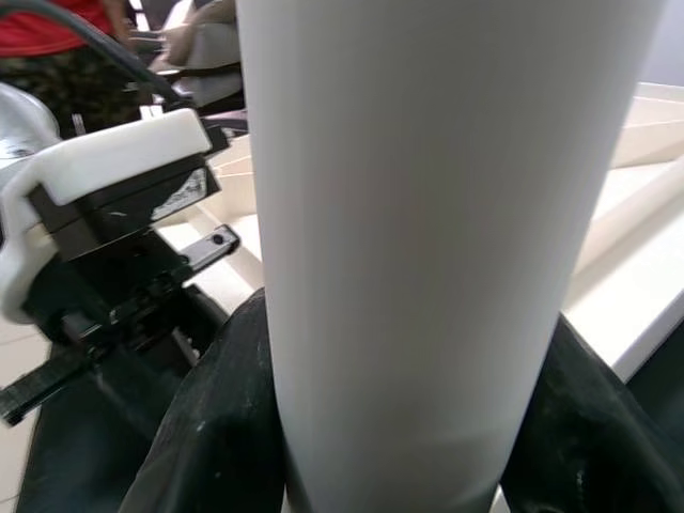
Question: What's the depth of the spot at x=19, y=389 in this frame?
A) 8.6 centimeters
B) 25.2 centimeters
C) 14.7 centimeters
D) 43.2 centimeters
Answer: C)

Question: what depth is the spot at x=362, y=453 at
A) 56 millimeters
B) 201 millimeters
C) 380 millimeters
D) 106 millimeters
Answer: A)

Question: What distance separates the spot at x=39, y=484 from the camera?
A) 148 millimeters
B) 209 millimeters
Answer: A)

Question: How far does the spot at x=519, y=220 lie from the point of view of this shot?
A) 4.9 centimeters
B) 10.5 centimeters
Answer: A)

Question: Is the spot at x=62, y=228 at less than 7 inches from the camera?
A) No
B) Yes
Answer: B)

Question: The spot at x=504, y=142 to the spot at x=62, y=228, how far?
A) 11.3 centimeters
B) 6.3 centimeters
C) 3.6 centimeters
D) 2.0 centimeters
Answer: A)

